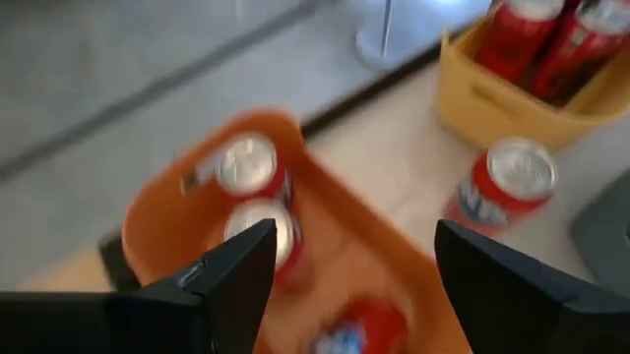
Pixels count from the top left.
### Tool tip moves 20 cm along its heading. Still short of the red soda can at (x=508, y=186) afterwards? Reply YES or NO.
NO.

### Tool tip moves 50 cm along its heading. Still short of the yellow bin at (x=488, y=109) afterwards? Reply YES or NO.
NO.

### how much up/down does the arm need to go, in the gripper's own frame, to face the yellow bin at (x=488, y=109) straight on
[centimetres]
1.1 cm up.

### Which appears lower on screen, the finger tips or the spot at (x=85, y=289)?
The spot at (x=85, y=289).

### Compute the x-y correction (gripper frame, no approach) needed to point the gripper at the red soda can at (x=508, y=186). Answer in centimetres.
14.1 cm right, 3.5 cm down.

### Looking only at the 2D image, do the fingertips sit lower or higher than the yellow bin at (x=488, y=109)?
Lower.

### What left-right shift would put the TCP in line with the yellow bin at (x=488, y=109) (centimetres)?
17.2 cm right.

